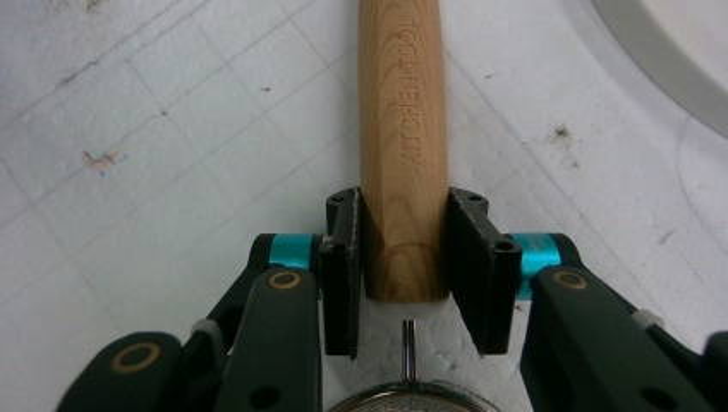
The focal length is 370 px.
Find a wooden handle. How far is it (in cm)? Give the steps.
Location: (402, 136)
Opposite edges: (360, 151), (444, 150)
Span in pixels = √((444 − 360)² + (151 − 150)²) = 84 px
Real span ≈ 2.2 cm
Distance = focal length × real span ÷ span in pixels = 370 × 2.2 ÷ 84 = 9.7 cm
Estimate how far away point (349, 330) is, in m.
0.07
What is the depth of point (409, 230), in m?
0.08
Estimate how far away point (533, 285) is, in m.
0.07
